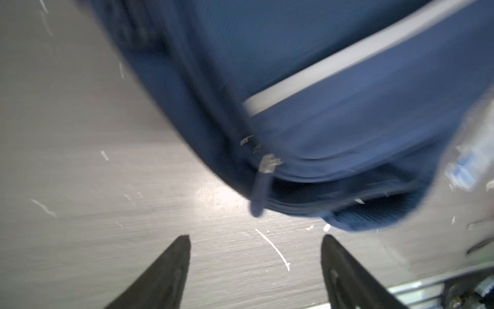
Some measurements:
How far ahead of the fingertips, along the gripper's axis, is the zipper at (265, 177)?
Roughly 0.037 meters.
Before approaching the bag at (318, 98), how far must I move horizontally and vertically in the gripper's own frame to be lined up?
0.040 meters to the right and 0.067 meters up.
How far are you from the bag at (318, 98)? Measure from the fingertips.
Roughly 0.087 meters.
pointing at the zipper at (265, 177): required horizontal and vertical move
0.011 meters to the right and 0.018 meters up.
